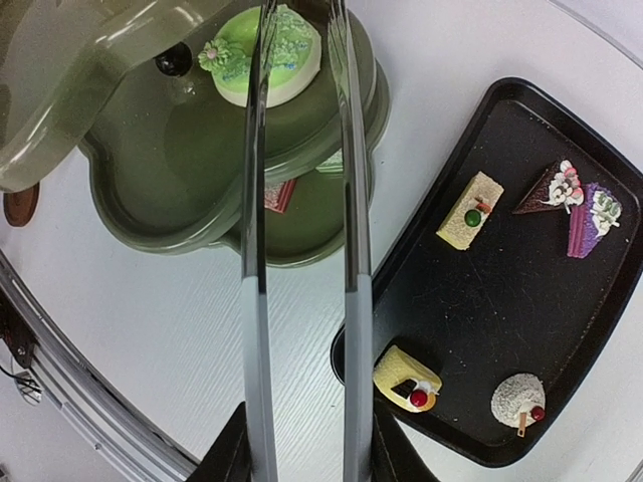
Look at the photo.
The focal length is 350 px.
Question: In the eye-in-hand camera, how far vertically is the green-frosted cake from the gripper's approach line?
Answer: 106 mm up

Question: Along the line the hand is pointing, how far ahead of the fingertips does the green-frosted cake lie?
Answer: 141 mm

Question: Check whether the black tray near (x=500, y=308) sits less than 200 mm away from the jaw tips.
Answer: no

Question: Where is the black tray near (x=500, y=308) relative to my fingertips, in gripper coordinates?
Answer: 181 mm right, 100 mm down, 172 mm forward

